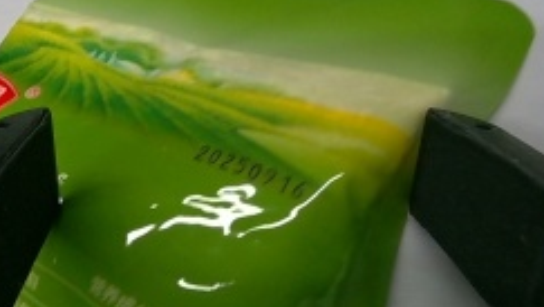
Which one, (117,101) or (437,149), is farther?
(117,101)

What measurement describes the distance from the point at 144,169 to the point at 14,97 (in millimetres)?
66

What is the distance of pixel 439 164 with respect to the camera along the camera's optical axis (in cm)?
9.0

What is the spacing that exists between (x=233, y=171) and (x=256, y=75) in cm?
2.7

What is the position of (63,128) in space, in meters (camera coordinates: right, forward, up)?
(-0.056, 0.125, 0.007)

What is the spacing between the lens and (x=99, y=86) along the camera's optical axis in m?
0.13

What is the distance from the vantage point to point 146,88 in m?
0.12

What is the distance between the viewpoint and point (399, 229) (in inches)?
3.75

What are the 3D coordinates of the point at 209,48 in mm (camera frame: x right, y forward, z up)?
(-17, 126, 28)

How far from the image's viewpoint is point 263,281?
0.294 ft

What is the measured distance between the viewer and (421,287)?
10.4 centimetres

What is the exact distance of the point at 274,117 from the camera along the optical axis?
104 millimetres

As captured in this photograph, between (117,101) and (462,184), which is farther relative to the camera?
(117,101)

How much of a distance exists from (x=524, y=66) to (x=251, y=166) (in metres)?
0.07

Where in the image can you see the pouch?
(222, 189)

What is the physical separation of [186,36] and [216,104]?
3.1 centimetres

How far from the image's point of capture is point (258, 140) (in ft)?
0.33

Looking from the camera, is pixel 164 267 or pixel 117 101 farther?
pixel 117 101
